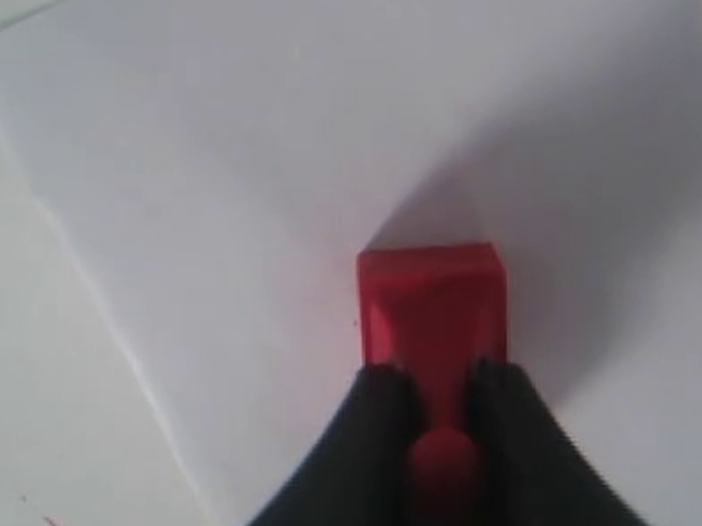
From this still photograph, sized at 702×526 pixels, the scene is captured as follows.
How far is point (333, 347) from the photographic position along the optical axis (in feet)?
0.448

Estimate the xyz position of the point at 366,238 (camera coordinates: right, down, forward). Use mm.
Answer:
(2, -4, 131)

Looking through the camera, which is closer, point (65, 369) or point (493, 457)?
point (493, 457)

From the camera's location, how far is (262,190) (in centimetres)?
12.9

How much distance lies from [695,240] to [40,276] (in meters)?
0.097

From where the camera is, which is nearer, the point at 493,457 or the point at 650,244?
the point at 493,457

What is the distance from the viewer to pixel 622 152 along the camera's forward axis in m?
0.125

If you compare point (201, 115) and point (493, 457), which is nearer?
point (493, 457)

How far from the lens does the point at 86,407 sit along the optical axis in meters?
0.141

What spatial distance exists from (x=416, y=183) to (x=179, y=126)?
0.034 m

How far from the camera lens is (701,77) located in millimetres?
121

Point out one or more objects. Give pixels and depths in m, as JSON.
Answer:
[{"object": "red stamp", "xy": [432, 301], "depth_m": 0.116}, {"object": "white paper", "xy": [394, 70], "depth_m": 0.122}]

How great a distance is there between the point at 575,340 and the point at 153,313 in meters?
0.064

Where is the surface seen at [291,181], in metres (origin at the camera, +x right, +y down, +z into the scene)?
(-0.009, -0.012, 0.128)

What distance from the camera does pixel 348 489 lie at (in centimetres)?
8.6

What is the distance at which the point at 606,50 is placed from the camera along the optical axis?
4.75 inches

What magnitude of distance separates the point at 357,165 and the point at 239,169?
0.056 ft

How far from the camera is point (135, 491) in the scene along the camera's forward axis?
0.478ft
